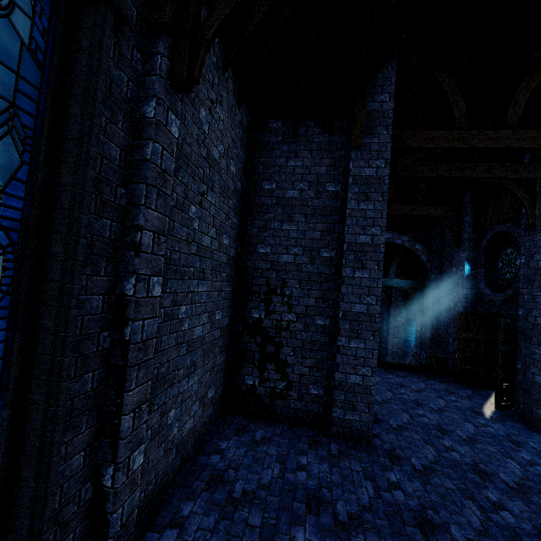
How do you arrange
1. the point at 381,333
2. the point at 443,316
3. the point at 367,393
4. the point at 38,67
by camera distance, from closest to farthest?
1. the point at 38,67
2. the point at 367,393
3. the point at 443,316
4. the point at 381,333

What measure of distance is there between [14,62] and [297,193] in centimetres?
511

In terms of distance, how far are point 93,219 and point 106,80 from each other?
4.34 ft

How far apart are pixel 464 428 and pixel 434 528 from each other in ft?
12.7

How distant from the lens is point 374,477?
4559 mm

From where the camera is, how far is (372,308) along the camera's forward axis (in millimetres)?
5727

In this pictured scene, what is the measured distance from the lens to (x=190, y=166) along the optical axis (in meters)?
3.89

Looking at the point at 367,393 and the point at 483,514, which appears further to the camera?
the point at 367,393

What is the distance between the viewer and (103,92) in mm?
2389

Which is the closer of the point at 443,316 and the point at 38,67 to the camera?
the point at 38,67

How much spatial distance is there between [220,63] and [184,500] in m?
6.80

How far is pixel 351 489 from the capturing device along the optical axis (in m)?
4.22

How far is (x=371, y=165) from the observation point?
593cm

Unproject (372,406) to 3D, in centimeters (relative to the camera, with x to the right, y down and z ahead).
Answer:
(211, 281, 560)

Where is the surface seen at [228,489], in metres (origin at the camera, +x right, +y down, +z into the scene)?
(-0.62, 3.25, 4.02)

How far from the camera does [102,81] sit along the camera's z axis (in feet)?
7.78

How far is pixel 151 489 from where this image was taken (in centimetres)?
352

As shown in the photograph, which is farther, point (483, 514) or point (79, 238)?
point (483, 514)

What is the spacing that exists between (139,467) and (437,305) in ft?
46.9

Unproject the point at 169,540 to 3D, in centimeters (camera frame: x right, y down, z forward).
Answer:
(-118, 316, 316)

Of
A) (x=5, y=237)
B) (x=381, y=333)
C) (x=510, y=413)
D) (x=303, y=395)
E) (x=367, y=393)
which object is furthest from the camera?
(x=381, y=333)

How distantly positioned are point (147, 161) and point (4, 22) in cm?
130

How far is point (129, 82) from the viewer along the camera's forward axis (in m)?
2.86
